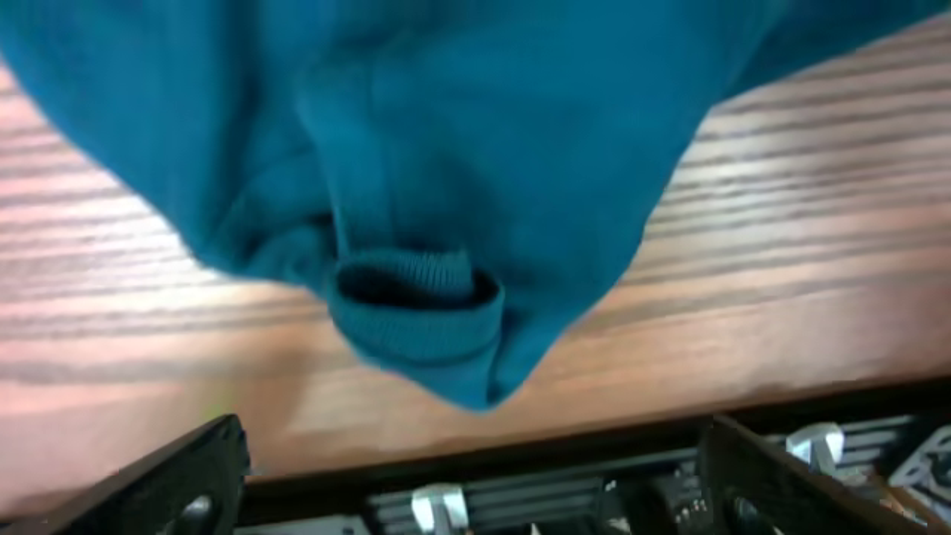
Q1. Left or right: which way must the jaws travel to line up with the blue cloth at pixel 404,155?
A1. From what I can see, left.

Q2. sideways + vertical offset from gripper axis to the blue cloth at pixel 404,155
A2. Move the gripper 0.020 m left and 0.041 m up.

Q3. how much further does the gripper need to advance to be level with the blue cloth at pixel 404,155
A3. I'd say 0.067 m.

